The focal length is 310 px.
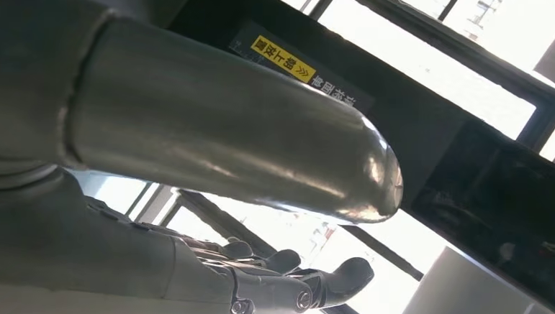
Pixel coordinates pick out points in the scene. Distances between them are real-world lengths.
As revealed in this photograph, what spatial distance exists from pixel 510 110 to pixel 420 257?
1497mm

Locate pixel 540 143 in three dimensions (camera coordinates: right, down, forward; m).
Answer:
(2.159, -0.113, 2.507)

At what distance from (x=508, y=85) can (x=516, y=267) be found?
3.002 metres

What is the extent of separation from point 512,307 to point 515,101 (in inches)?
66.01

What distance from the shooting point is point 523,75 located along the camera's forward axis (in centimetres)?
257.9

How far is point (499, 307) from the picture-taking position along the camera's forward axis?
1985 millimetres

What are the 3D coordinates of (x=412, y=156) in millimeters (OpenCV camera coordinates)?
(159, -1, 362)

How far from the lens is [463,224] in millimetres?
347

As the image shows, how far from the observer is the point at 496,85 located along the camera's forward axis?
268.4cm

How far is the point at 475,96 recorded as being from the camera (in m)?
2.712

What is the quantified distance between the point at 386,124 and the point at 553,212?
0.666 ft

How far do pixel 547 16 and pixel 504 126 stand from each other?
3.358 feet

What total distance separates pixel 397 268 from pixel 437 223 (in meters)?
2.413

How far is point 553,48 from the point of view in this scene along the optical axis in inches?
101.49

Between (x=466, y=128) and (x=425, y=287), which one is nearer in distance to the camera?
(x=466, y=128)

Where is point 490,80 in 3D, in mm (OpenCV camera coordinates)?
(1886, -682, 2712)

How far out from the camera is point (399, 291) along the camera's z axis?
2.442 meters

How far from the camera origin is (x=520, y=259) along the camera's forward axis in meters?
0.336

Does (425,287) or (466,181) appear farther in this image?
(425,287)

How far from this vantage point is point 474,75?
273.3 cm

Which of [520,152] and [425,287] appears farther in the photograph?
[425,287]
